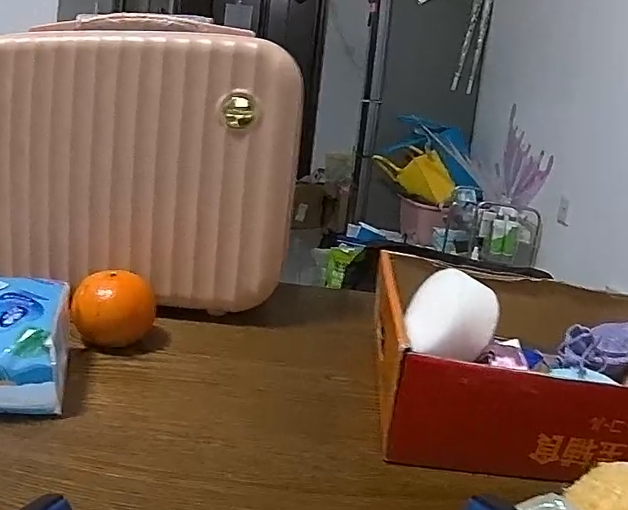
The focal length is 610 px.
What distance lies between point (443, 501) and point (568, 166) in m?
1.852

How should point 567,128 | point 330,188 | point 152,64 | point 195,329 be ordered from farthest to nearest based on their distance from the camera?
1. point 330,188
2. point 567,128
3. point 195,329
4. point 152,64

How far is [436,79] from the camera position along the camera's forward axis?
3010 mm

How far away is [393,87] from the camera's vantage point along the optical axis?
9.869 ft

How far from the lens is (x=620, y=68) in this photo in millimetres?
1597

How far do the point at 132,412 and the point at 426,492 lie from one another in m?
0.185

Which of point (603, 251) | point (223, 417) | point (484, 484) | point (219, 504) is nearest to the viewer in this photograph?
point (219, 504)

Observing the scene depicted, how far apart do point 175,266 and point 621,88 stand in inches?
62.37

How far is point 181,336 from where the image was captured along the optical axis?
1.579 ft

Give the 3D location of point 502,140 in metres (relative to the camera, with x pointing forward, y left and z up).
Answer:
(2.619, -0.842, 0.527)

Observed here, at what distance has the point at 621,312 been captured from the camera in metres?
0.537

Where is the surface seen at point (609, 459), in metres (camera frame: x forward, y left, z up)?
(0.328, -0.184, -0.118)

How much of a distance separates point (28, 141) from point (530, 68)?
90.46 inches

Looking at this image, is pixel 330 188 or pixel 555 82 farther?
pixel 330 188

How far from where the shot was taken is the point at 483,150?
2870 mm

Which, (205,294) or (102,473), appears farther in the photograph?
(205,294)

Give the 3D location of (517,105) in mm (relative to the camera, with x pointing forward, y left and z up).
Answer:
(2468, -868, 657)

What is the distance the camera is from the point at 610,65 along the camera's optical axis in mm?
1659

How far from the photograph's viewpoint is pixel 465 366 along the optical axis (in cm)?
31.7

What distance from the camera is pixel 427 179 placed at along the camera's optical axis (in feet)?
8.825

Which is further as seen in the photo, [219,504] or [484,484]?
[484,484]

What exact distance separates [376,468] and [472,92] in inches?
117.23

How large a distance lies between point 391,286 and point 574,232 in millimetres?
1614
